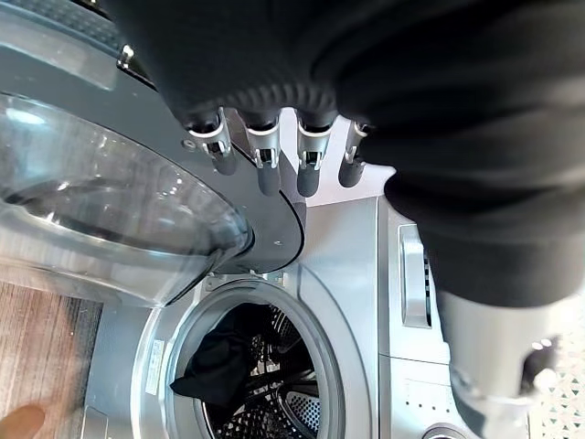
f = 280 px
the depth at pixel (276, 133)? Use a full sentence.
In this image, the depth of pixel (276, 133) is roughly 0.140 m.
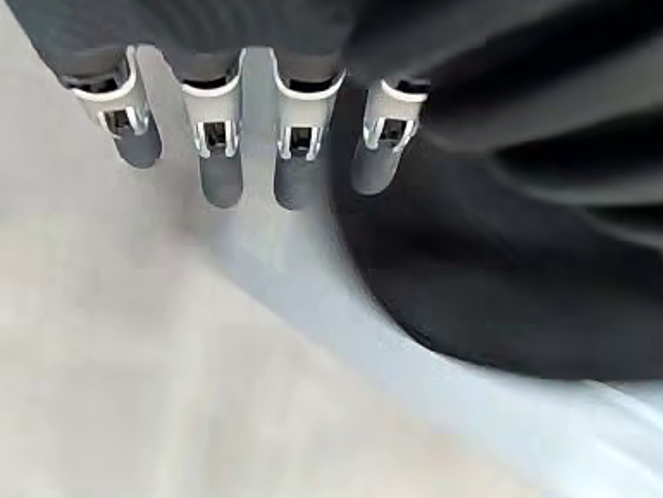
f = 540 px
the depth at pixel (226, 135)? Use a full sentence.
In this image, the depth of pixel (226, 135) is roughly 0.165 m.
